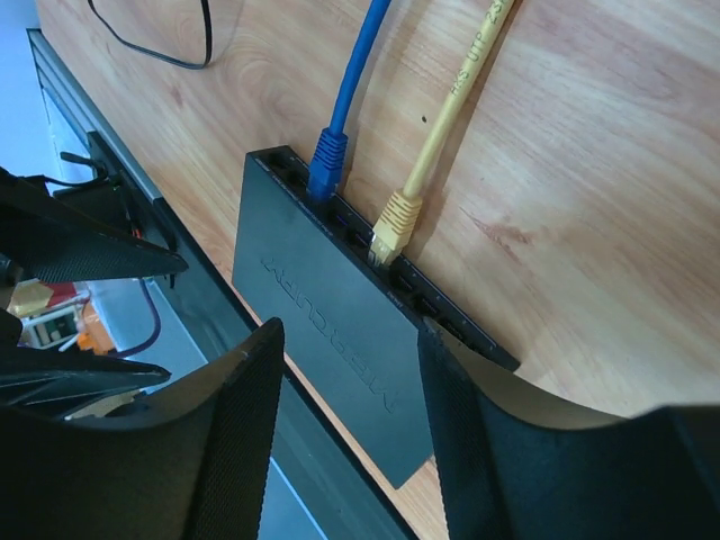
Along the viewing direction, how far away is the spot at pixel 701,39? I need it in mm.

99 millimeters

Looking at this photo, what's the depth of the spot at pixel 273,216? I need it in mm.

218 millimeters

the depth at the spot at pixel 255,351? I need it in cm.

10.8 centimeters

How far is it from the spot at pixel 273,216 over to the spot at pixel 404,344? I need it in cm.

9.3 centimeters

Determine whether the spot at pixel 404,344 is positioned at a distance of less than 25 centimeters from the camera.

yes

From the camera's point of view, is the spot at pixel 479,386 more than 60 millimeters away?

yes

